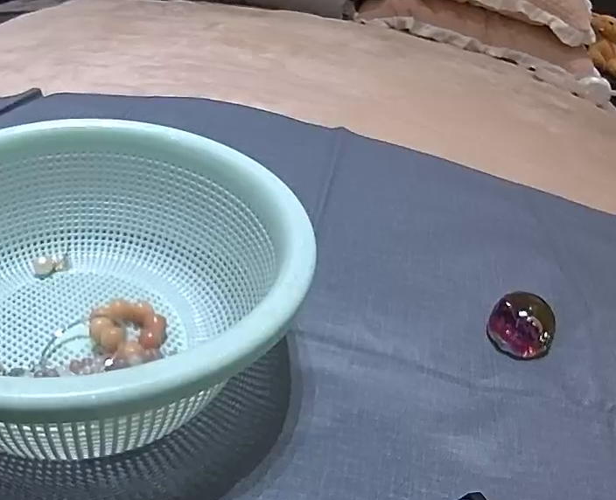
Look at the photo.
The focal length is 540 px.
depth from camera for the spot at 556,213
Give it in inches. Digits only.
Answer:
18.9
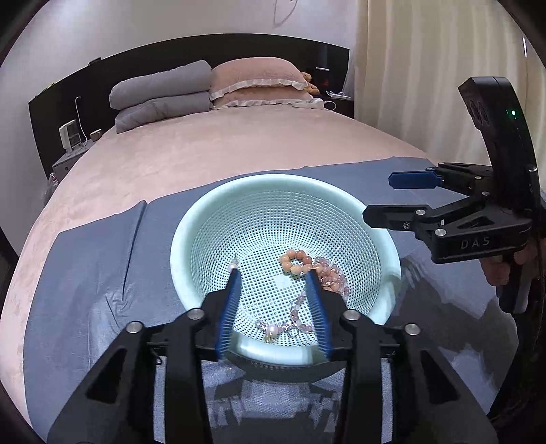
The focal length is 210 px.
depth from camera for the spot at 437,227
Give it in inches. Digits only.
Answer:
3.7
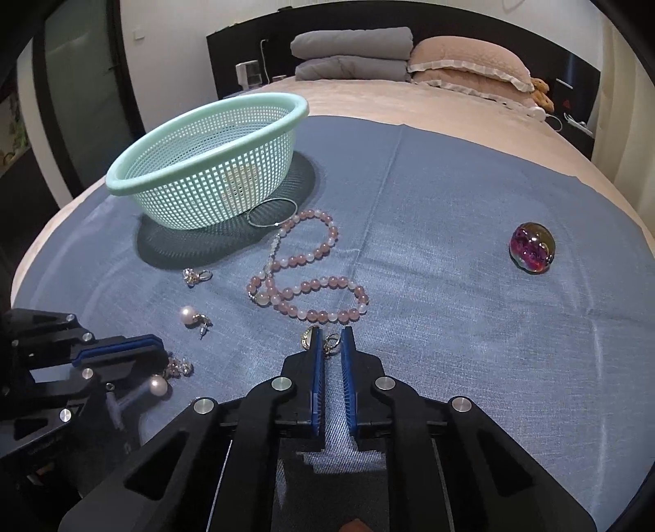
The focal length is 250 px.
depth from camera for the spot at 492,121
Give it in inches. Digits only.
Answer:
17.4
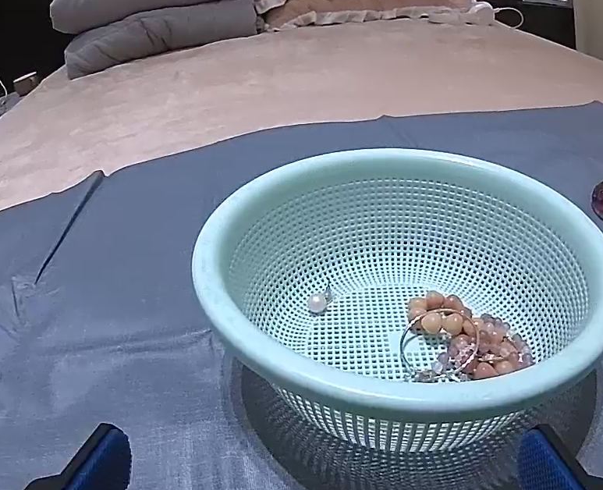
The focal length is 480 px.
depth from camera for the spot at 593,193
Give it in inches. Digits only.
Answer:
14.6
